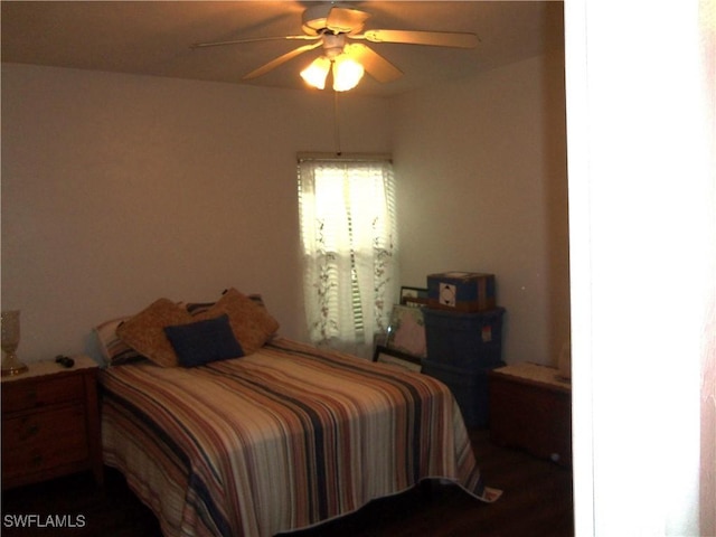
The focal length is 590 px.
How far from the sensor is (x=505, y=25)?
3.09 meters

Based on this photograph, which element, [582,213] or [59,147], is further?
[59,147]

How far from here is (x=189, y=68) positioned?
12.3 ft

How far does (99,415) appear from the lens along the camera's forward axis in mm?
3355

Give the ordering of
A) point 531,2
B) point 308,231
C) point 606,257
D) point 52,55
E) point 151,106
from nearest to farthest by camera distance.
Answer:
point 606,257, point 531,2, point 52,55, point 151,106, point 308,231

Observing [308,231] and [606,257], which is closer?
[606,257]

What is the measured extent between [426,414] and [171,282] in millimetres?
2098

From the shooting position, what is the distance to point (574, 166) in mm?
589

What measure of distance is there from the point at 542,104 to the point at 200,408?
9.04 ft

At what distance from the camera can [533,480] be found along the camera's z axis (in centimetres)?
318

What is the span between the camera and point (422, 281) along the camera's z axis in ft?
16.0

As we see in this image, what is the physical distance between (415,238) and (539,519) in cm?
258

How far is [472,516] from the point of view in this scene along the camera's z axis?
2824 mm

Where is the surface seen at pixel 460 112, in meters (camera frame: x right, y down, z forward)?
(0.76, -1.16, 4.38)

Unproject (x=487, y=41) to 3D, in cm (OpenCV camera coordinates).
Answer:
(74, -130, 339)

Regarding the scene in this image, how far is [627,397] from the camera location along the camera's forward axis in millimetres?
567

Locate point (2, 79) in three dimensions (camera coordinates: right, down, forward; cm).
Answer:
(-206, -109, 342)

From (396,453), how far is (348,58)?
72.4 inches

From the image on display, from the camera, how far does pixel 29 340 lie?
355 cm

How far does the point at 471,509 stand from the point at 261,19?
2592 millimetres

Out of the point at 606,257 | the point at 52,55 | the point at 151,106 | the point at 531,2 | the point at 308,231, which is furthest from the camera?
the point at 308,231

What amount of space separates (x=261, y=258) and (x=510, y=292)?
6.01ft

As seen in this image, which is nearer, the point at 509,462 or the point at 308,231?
the point at 509,462
